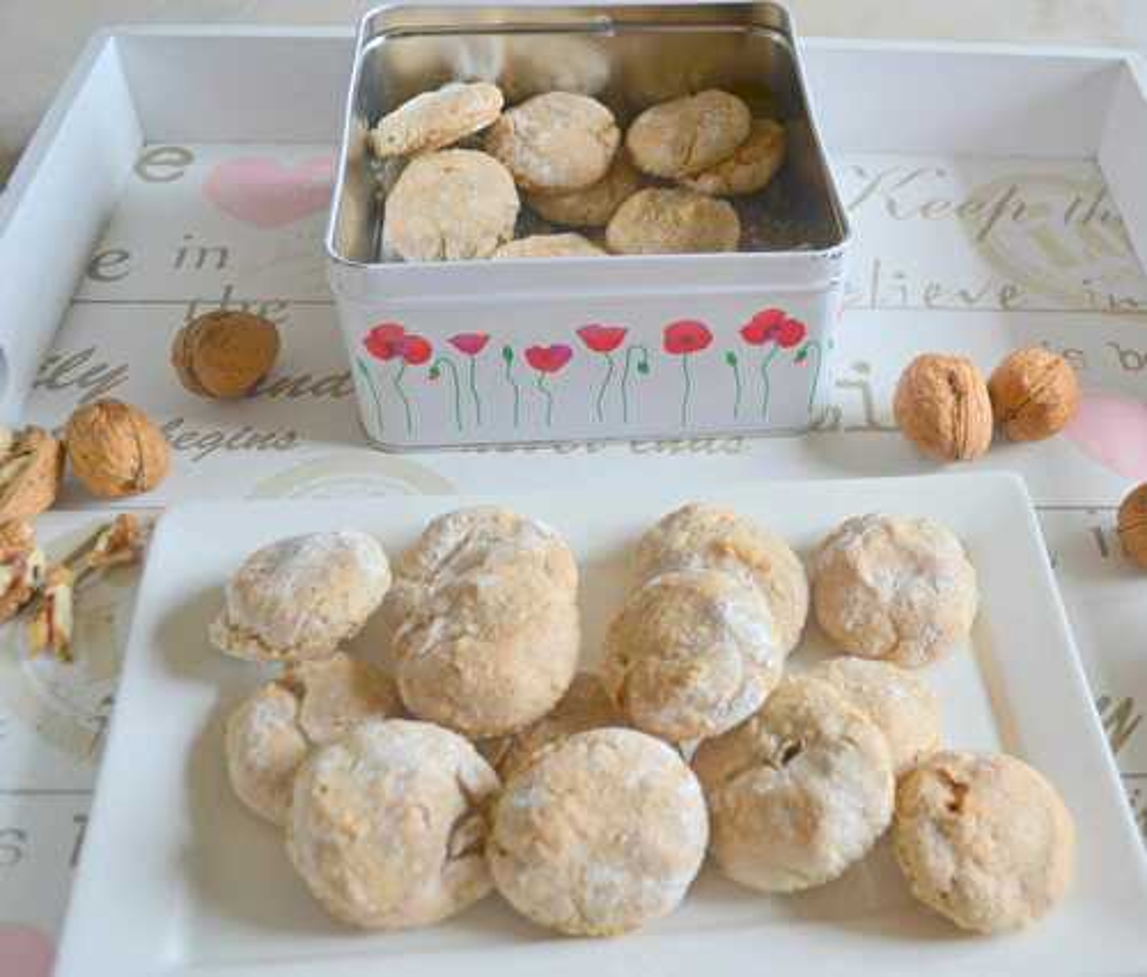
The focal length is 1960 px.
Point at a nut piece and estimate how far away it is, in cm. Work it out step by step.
Location: (225, 354)
Endpoints: (173, 365), (278, 338)
Size in pixels = sqrt((278 - 173)^2 + (365 - 338)^2) = 108 px
Real size ≈ 3.9 cm
Distance = focal length * real size / size in pixels = 1960 * 3.9 / 108 = 70.8 cm
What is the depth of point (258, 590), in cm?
60.2
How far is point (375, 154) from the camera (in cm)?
71.6
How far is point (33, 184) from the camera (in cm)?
72.5
